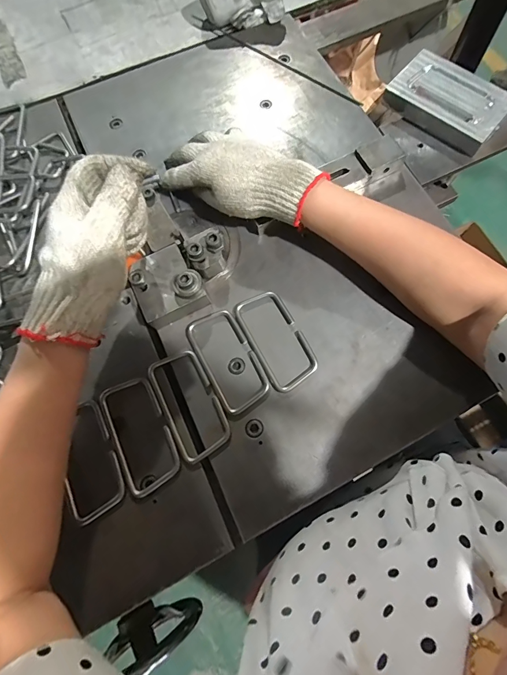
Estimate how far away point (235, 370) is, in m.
0.366
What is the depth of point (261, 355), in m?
0.373
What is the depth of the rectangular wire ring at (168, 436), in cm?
34.7
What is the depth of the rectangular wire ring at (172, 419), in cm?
35.6
